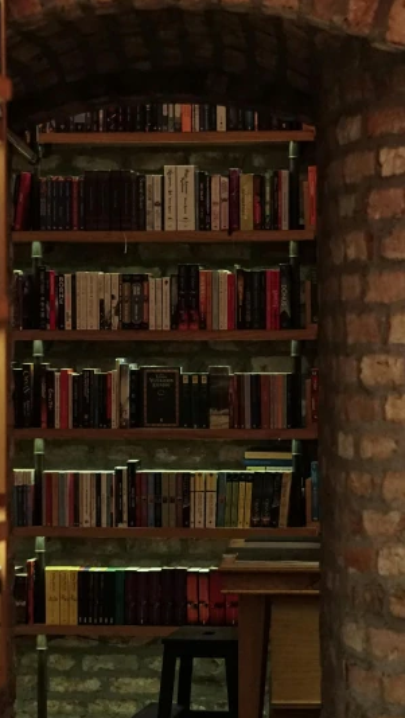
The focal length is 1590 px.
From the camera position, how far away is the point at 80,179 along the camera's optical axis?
23.7 feet

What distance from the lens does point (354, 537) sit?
425cm

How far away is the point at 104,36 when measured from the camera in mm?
4607

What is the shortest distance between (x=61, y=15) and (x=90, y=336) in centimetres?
312

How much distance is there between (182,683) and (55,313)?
5.72 feet

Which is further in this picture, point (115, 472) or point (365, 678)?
point (115, 472)

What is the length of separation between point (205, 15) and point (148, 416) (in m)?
3.05

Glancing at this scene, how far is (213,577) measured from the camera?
7165 millimetres

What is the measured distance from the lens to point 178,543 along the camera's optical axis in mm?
7491

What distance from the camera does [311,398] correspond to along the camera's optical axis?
23.1ft

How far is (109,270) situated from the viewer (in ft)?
24.7

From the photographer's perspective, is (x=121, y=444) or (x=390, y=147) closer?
(x=390, y=147)

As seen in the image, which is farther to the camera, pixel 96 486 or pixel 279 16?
pixel 96 486

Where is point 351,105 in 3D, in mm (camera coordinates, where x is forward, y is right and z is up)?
(4328, 405, 688)

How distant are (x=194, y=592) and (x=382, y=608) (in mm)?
3100

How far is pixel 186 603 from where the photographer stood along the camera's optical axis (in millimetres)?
7173

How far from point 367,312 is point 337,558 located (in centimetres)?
71

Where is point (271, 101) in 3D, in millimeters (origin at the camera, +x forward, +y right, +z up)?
(5274, 227, 853)

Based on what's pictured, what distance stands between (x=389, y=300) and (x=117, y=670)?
3.86 meters

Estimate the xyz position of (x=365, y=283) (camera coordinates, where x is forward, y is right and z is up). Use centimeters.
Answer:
(422, 43, 20)

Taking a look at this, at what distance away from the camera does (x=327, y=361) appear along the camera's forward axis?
460 cm
